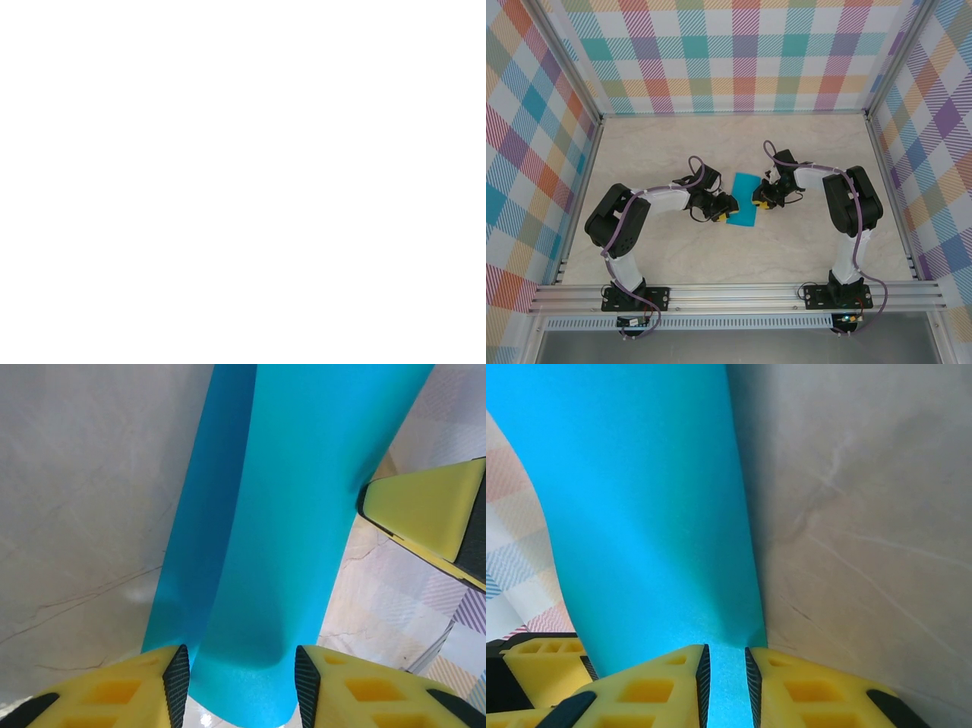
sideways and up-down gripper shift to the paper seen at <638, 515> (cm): 2.6 left / 4.3 up
